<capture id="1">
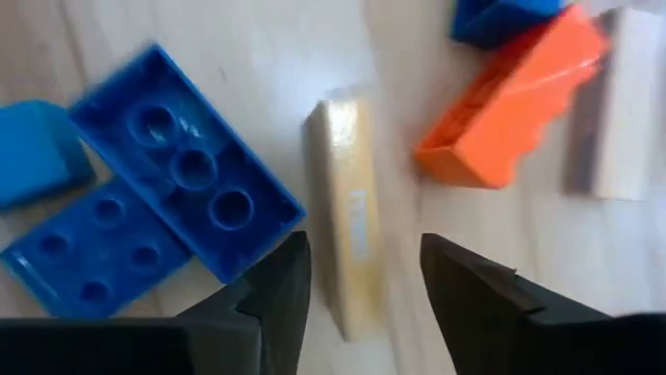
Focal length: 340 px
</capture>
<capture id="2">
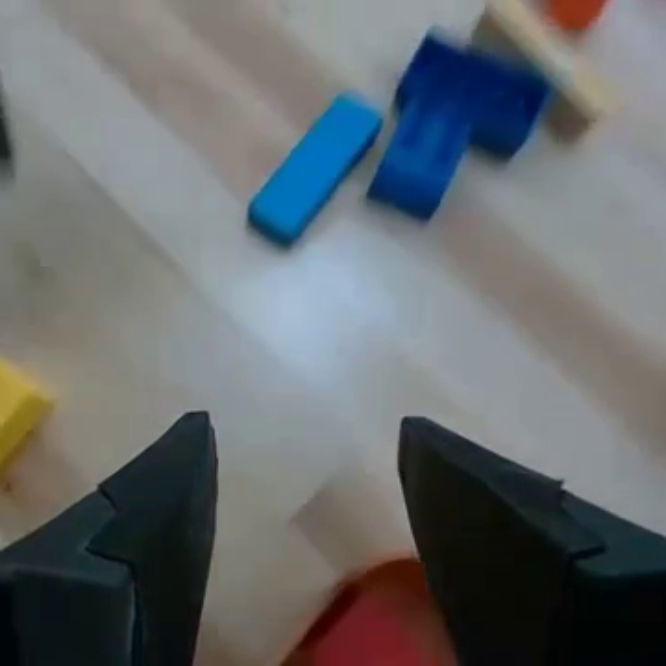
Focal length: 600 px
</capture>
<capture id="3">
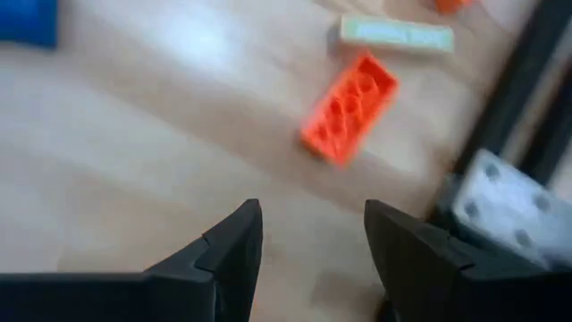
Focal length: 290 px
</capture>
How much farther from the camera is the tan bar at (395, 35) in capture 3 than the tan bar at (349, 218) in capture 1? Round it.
8 cm
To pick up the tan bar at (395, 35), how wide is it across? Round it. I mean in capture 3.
2 cm
